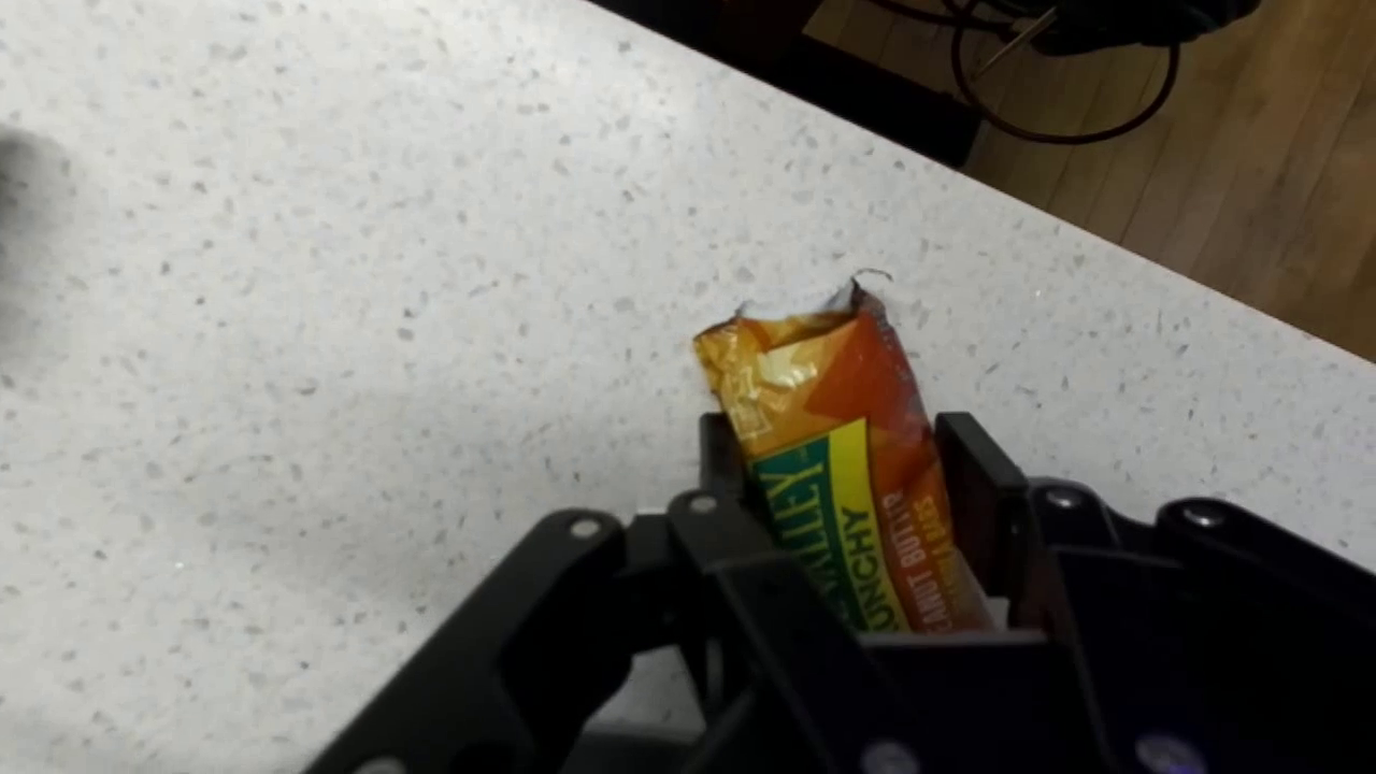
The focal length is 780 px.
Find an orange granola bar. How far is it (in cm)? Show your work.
Location: (837, 453)
Endpoints: (766, 505), (934, 441)
Size in the image = sqrt((934 - 766)**2 + (505 - 441)**2) = 180 px
Physical size ~ 3.6 cm
Depth = focal length * physical size / size in the image = 780 * 3.6 / 180 = 15.6 cm
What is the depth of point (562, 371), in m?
0.17
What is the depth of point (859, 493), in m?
0.15
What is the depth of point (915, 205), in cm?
17.4
